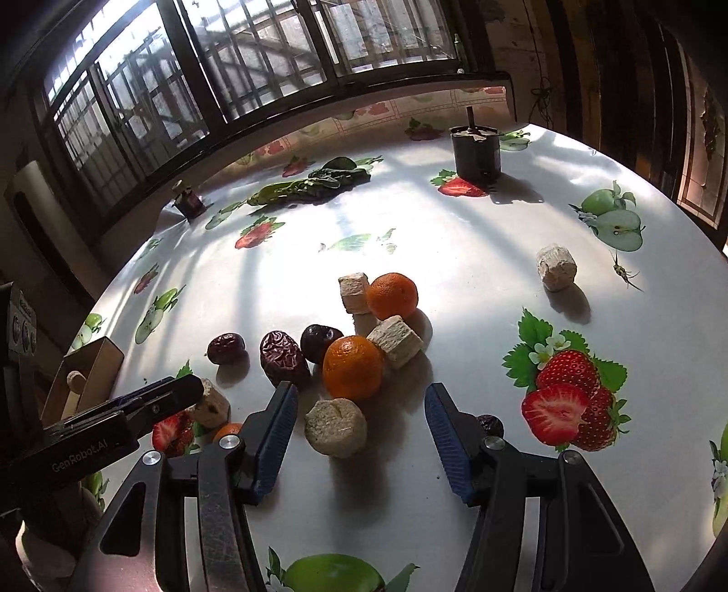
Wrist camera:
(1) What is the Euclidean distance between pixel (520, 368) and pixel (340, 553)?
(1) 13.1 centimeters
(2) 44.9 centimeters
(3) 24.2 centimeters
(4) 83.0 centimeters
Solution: (1)
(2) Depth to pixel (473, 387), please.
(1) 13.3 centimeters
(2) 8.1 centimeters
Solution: (1)
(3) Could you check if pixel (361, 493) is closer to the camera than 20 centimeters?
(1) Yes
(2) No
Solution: (1)
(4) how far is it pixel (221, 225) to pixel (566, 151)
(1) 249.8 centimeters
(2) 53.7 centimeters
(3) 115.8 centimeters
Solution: (2)
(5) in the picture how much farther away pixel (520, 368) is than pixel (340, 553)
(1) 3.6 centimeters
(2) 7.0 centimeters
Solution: (1)
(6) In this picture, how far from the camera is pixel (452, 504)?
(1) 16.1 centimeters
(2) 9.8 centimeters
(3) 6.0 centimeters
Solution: (2)
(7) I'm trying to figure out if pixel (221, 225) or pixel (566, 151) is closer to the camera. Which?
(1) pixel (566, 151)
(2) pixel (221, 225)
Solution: (1)
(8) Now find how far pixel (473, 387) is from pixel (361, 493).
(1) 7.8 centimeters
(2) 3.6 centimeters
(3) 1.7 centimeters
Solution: (1)
